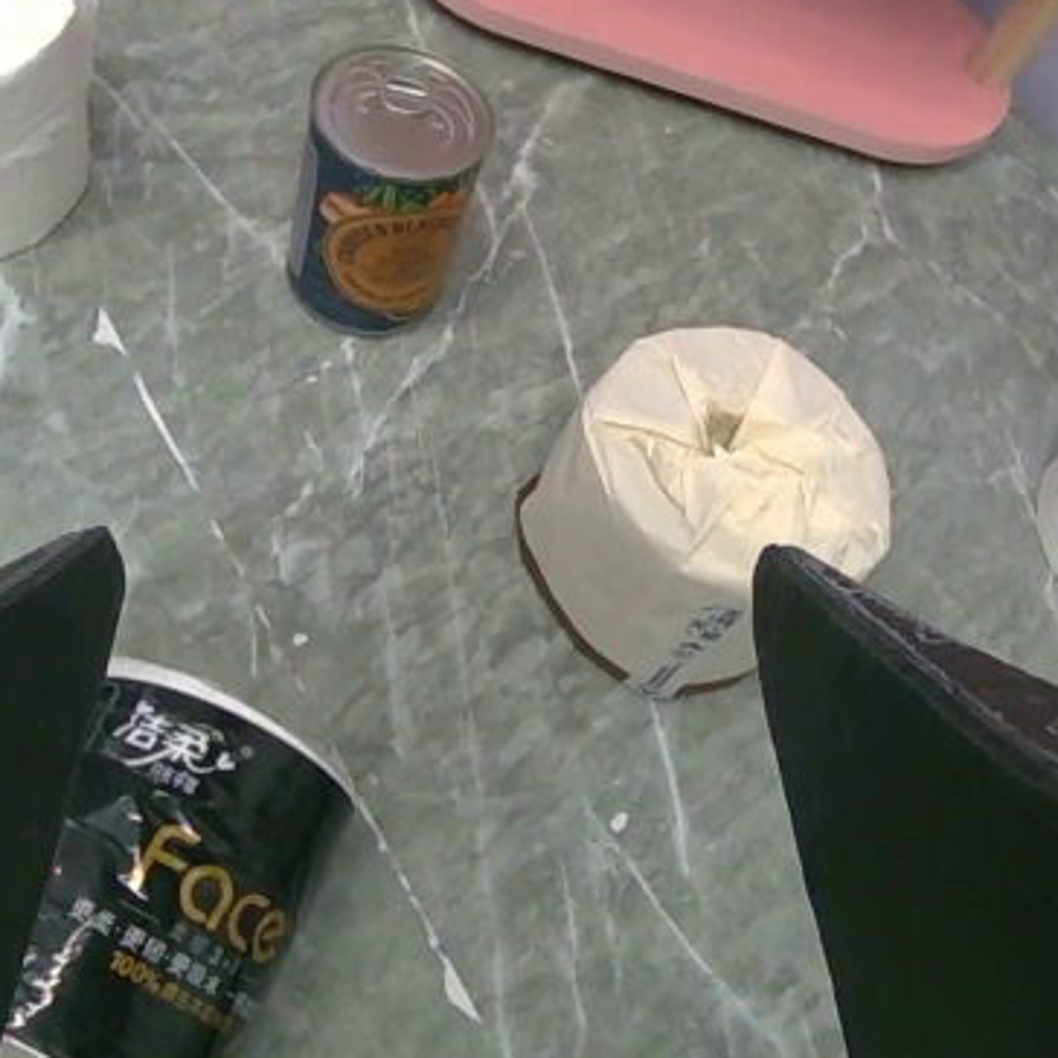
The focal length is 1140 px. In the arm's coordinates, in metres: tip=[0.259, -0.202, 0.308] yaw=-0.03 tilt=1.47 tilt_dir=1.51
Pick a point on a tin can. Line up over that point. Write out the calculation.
Tin can: pixel (399, 135)
Spot straight below the gripper: (273, 892)
Gap right in the picture ≈ 0.016 m
Gap up in the picture ≈ 0.276 m
Picture right, in the arm's axes = (cos(yaw), sin(yaw)) = (cos(-0.03), sin(-0.03)) = (1.000, -0.030)
Picture up, in the arm's axes = (-sin(yaw), cos(yaw)) = (0.030, 1.000)
Move = gap right · picture right + gap up · picture up = 0.016 · (1.000, -0.030) + 0.276 · (0.030, 1.000) = (0.024, 0.276) m
Target = tip + move = (0.259, -0.202) + (0.024, 0.276) = (0.283, 0.074) m
Distance to move = √(0.024² + 0.276²) = 0.277 m
Lined up to begin with (within 0.02 m)? 0.277 ≥ 0.02, so no
